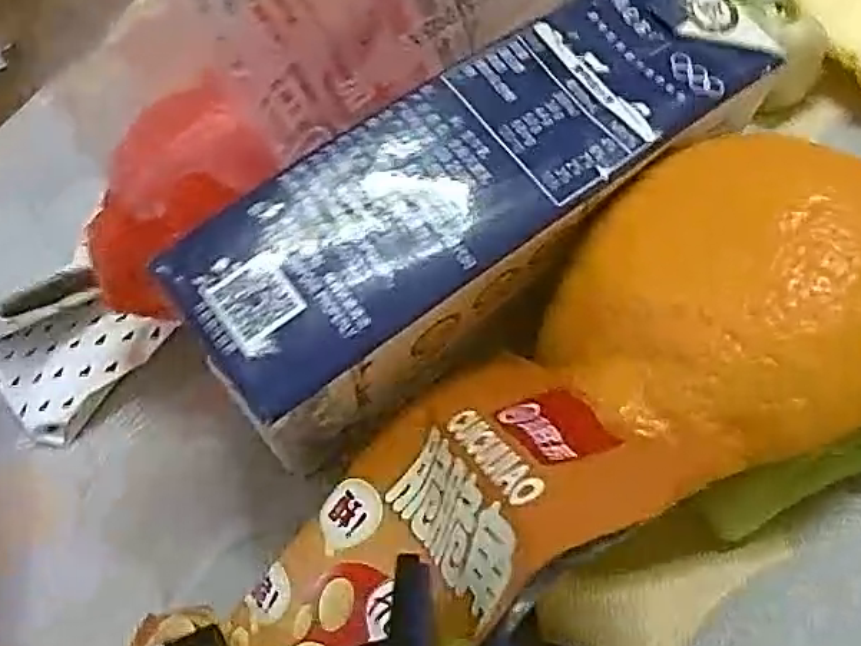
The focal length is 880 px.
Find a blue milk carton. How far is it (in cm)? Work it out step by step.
Pixel: (467, 191)
Edges: (411, 91), (542, 271)
Size in pixels = √((542 - 411)² + (271 - 91)²) = 223 px
Real size ≈ 4.1 cm
Depth = focal length × real size / size in pixels = 880 × 4.1 / 223 = 16.2 cm
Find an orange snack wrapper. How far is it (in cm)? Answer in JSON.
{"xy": [515, 476], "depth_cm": 12.8}
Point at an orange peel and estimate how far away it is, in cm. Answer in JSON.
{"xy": [754, 305], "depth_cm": 13.6}
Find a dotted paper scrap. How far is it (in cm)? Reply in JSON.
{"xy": [66, 363], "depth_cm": 23.9}
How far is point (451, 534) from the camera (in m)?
0.130
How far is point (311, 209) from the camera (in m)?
0.150
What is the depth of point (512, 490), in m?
0.126
